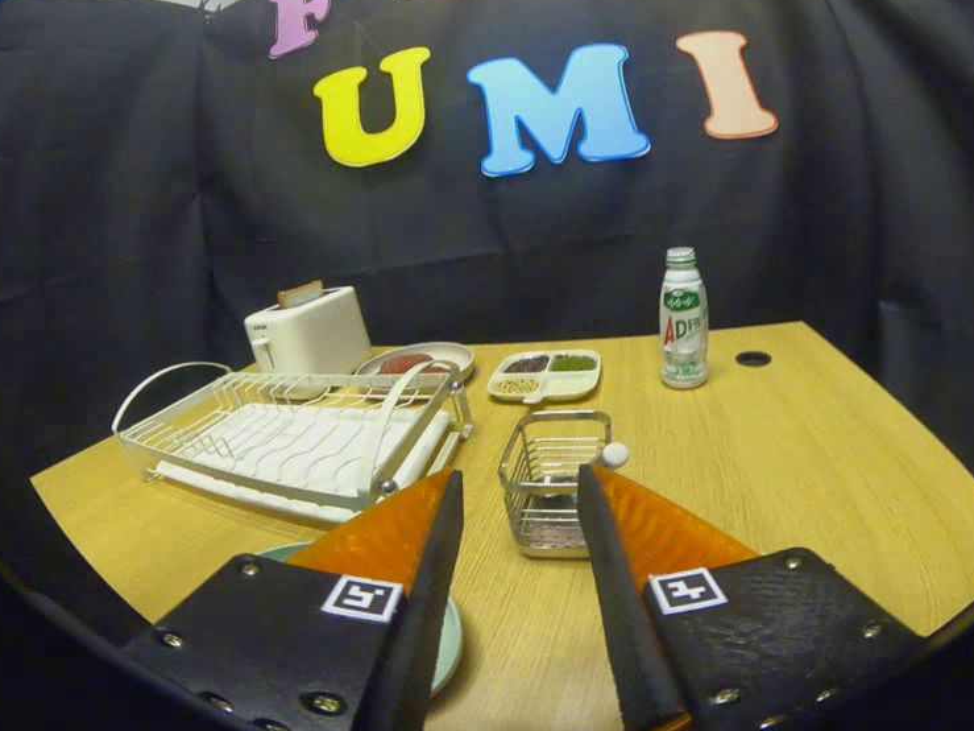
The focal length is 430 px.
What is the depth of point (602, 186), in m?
0.800
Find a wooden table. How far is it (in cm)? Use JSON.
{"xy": [824, 471], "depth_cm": 28.6}
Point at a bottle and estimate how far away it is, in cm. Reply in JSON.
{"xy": [684, 319], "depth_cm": 50.1}
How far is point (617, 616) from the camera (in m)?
0.067
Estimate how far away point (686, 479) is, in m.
0.333
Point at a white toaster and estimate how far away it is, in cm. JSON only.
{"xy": [307, 329], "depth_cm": 63.2}
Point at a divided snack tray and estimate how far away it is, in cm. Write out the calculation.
Position in the image: (544, 374)
Opposite edges: (489, 380), (600, 374)
Span in pixels = √((600 - 489)² + (380 - 374)²) = 111 px
Real span ≈ 16.0 cm
Depth = focal length × real span / span in pixels = 430 × 16.0 / 111 = 62.0 cm
